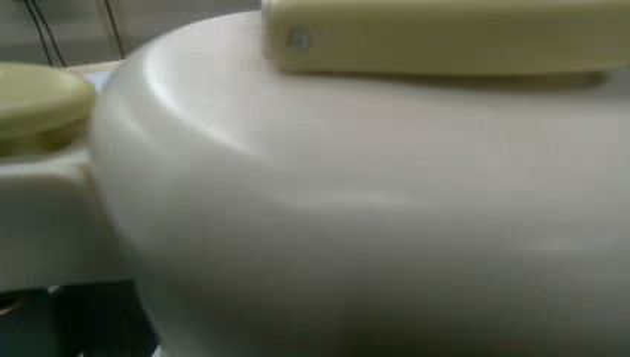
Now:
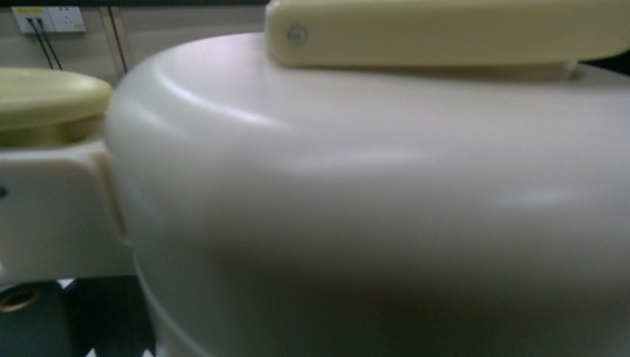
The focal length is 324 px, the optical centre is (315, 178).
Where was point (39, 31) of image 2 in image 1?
out of view
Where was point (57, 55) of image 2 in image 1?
[44, 16]
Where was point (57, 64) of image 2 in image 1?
[44, 26]
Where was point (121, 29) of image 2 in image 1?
out of view
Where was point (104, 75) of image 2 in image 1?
[93, 39]
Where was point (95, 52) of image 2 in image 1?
[84, 15]
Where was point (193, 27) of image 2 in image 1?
out of view
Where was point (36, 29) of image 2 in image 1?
out of view
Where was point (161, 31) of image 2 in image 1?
out of view
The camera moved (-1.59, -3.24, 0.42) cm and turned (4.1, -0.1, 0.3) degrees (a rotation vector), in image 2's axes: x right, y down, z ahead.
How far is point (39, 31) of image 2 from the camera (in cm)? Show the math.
Match in image 1: out of view, so can't triangulate
Estimated depth ≈ 103.2 cm
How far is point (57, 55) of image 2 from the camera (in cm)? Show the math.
Match in image 1: (44, 16)
Lens distortion: small
Without the rotation = (44, 16) rotated by (-4.1, 0.1, -0.3) degrees = (53, 46)
Shift in y = 46 − 55 = -9 px, too small to triangulate
Estimated depth ≈ 109.5 cm
